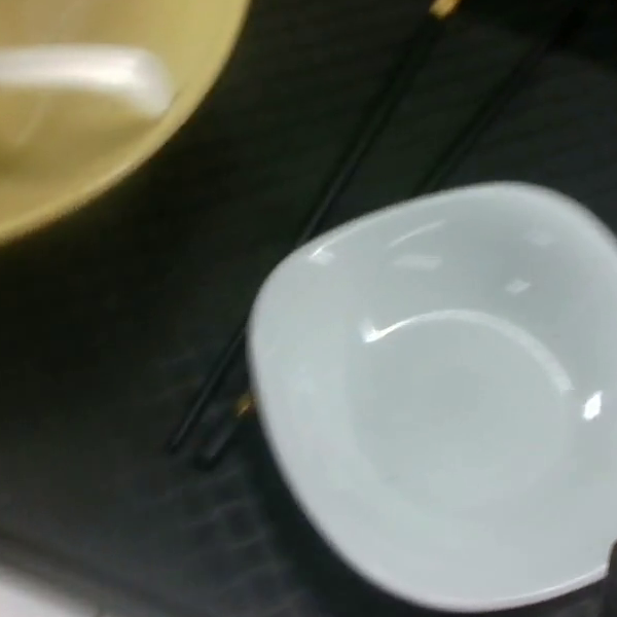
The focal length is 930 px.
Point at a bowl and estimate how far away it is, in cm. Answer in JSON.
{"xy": [494, 419], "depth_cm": 30.6}
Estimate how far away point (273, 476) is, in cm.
29.7
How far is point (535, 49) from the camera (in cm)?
37.8
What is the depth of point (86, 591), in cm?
27.1
